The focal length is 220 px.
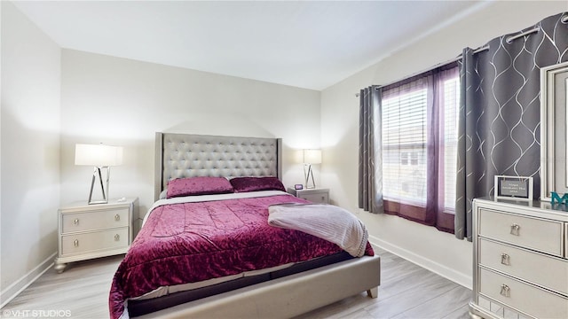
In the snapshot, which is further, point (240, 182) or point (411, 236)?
point (240, 182)

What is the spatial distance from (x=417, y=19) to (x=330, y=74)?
4.86ft

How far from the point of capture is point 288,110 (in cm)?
402

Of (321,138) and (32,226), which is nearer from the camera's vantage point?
(32,226)

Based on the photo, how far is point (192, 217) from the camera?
1.88m

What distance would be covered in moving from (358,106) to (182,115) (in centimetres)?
262

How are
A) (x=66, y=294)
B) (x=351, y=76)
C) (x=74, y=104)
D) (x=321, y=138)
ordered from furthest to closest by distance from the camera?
(x=321, y=138)
(x=351, y=76)
(x=74, y=104)
(x=66, y=294)

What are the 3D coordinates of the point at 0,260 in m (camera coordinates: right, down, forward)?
(-2.30, 0.82, 1.80)

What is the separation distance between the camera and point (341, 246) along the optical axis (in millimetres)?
1743

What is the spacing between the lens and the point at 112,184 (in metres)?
2.88

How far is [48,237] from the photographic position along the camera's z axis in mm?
2453

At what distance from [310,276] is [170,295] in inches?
36.2

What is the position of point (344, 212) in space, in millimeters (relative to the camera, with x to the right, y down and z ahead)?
(527, 458, 1926)

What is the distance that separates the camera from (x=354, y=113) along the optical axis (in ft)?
11.4

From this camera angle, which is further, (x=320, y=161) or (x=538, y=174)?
(x=320, y=161)

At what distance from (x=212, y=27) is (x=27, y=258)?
2.86 m

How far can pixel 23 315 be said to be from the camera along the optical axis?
1667 millimetres

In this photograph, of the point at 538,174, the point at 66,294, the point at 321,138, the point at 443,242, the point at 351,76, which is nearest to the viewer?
the point at 538,174

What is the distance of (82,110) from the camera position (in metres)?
2.76

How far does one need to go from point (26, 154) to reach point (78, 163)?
14.8 inches

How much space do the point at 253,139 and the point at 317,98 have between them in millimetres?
1557

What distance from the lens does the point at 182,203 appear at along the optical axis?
2.44 meters

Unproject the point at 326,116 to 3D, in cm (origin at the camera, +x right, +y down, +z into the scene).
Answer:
(79, -80, 415)
